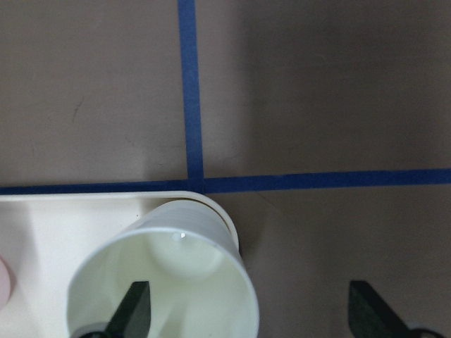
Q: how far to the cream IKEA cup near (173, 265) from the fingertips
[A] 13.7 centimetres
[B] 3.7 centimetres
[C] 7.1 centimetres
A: C
